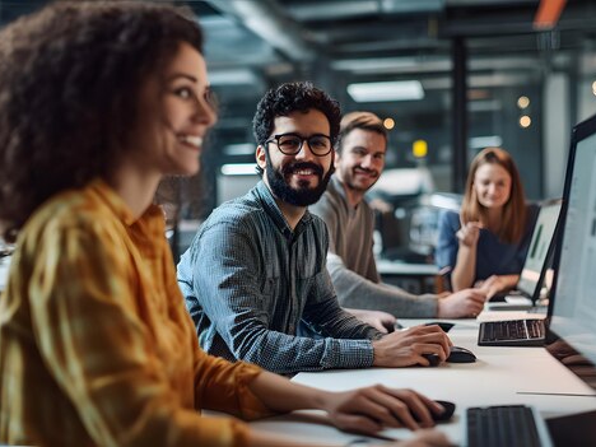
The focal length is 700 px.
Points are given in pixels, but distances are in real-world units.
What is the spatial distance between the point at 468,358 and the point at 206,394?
663 millimetres

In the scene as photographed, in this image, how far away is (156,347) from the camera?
3.12 ft

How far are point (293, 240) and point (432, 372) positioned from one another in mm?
527

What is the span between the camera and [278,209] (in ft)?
5.89

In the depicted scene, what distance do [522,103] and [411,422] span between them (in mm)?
7109

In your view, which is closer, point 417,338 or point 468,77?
point 417,338

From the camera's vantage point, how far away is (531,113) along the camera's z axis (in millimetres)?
7553

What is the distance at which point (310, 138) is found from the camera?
71.6 inches

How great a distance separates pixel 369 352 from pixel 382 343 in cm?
4

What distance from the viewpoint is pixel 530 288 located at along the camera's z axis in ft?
8.82

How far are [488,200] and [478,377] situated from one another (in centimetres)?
206

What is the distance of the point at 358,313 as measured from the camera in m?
2.26

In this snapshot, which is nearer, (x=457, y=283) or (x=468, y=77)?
(x=457, y=283)

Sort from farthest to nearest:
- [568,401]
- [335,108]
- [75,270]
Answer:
[335,108] > [568,401] > [75,270]

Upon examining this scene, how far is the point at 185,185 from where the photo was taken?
4.80 ft

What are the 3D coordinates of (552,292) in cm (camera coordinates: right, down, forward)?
(55, 15, 150)

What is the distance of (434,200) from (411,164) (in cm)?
416

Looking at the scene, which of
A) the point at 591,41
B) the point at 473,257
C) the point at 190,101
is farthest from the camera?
the point at 591,41

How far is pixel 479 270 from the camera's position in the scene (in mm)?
3307

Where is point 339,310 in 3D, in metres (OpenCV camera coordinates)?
(0.11, 0.24, 1.93)

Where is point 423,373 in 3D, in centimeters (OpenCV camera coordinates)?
(26, 32, 147)

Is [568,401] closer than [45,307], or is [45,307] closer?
[45,307]

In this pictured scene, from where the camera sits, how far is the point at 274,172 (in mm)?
1831
